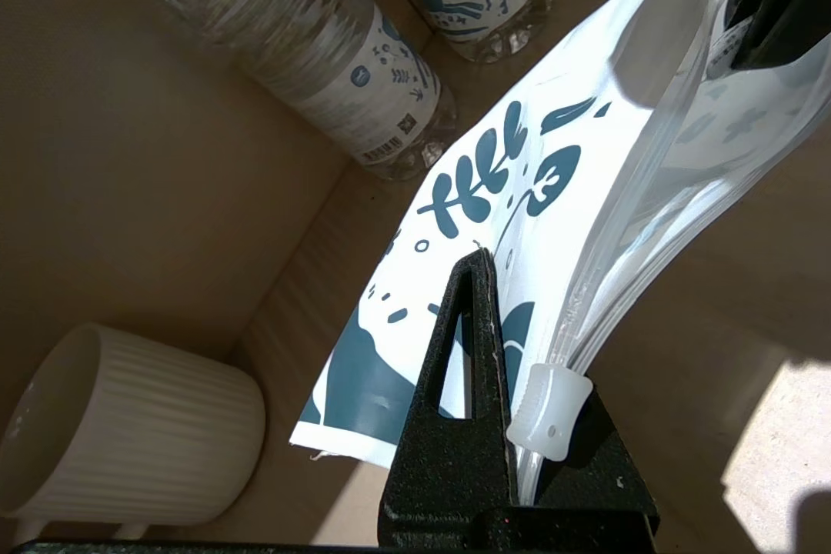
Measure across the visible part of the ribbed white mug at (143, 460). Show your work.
Real span ~ 12.4 cm
Edge pixels: (12, 419), (239, 491)
Span in the image = sqrt((239 - 12)**2 + (491 - 419)**2) = 238 px
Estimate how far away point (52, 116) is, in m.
0.232
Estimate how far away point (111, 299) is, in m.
0.283
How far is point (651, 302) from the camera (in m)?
0.195
